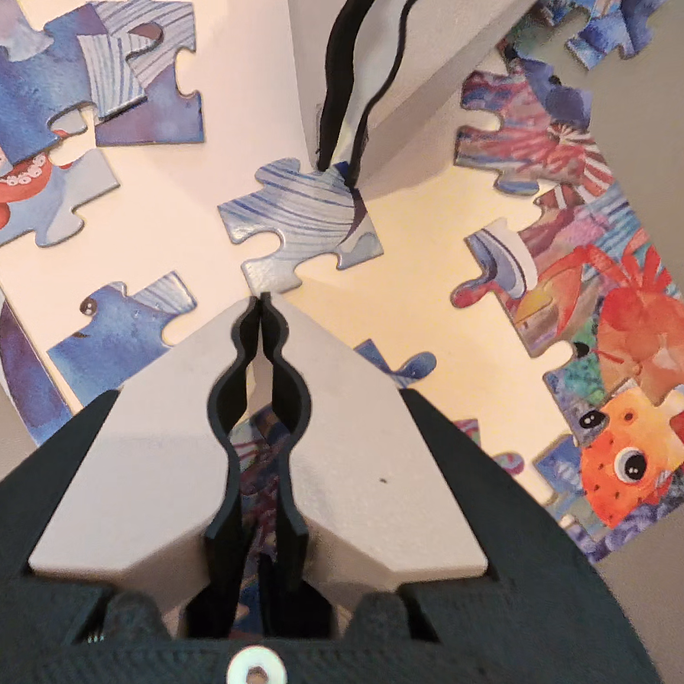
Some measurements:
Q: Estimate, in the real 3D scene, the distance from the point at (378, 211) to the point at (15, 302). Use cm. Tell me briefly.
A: That's roughly 12.0 centimetres.
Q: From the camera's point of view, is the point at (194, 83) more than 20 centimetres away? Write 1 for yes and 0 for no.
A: 0
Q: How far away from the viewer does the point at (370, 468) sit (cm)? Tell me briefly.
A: Its depth is about 8.0 centimetres.
